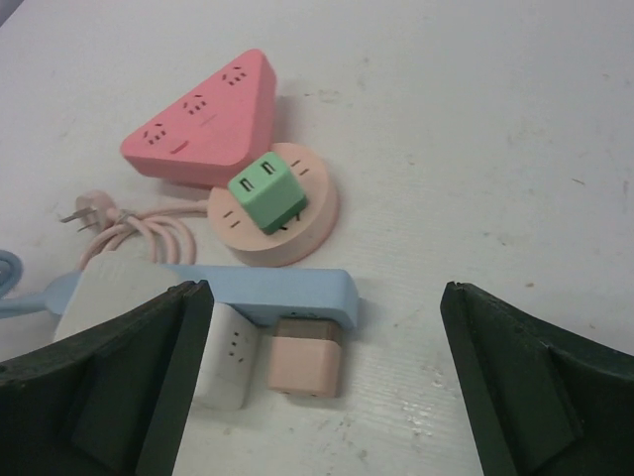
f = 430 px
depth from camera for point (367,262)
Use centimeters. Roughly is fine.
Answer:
32 centimeters
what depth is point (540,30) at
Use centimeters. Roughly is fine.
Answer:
38 centimeters
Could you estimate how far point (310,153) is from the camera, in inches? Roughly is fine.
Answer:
13 inches
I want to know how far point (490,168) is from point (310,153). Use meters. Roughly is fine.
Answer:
0.14 meters
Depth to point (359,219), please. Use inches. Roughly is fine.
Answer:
13 inches
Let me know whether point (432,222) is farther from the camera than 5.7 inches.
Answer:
Yes
